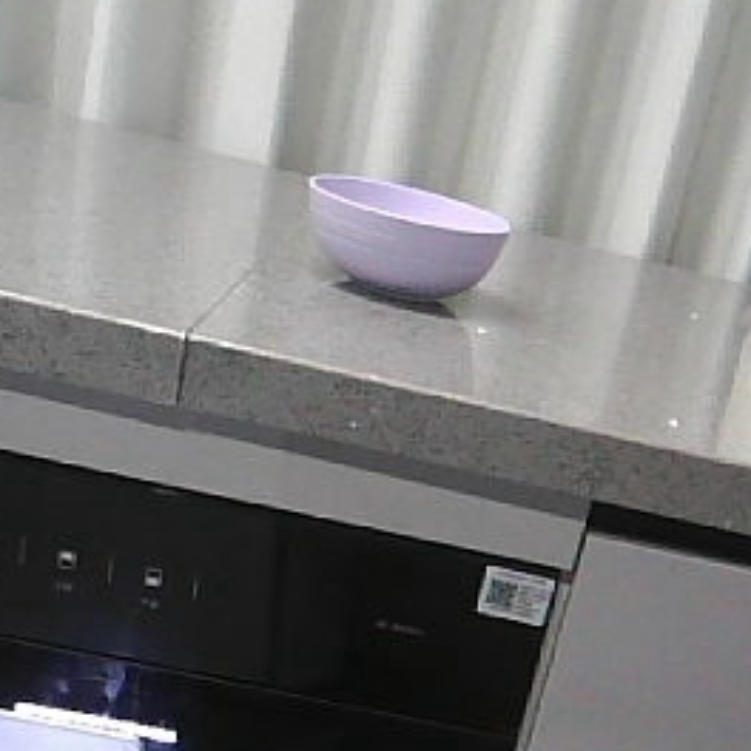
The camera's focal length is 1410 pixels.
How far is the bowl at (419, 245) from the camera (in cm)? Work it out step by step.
Physical size ≈ 12.0 cm
Opposite edges: (310, 214), (491, 266)
Size in the image = √((491 - 310)² + (266 - 214)²) = 188 px
Depth = focal length × physical size / size in the image = 1410 × 12.0 / 188 = 90.0 cm
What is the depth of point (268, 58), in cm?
130.3
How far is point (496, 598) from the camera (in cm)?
81.8
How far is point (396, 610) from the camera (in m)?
0.82
